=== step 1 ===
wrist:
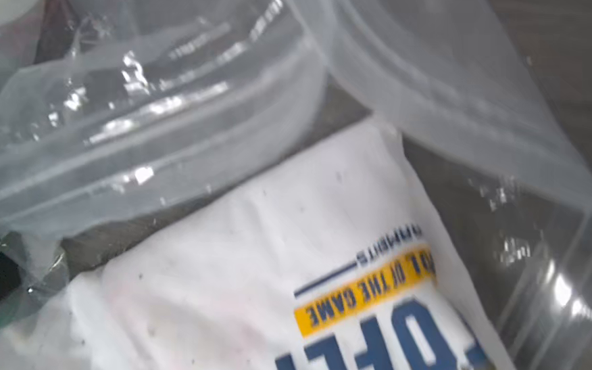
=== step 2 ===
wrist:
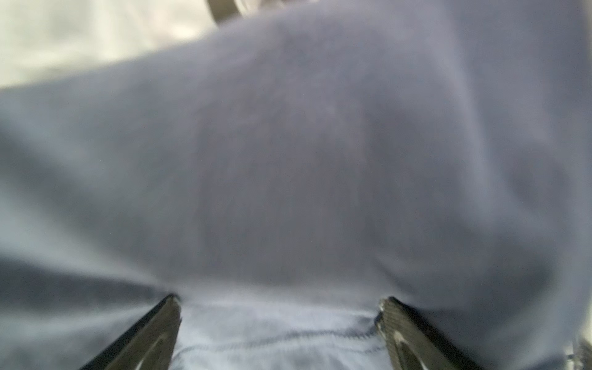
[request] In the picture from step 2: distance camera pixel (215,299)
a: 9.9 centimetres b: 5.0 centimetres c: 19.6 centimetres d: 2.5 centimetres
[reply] a
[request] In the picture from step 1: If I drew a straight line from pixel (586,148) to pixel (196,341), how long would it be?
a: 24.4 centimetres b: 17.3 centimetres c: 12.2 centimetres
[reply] b
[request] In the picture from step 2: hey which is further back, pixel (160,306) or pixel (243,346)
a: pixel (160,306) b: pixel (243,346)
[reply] b
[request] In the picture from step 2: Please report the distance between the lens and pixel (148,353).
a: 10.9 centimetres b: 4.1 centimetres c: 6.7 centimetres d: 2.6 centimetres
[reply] c
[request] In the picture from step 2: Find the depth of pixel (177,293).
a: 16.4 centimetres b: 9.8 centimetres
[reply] b
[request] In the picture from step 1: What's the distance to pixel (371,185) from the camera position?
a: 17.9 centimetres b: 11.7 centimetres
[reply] a
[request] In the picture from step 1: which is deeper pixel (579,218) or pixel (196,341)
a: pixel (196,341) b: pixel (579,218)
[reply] a
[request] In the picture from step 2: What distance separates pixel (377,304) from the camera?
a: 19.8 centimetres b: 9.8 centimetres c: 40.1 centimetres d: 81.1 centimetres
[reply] b
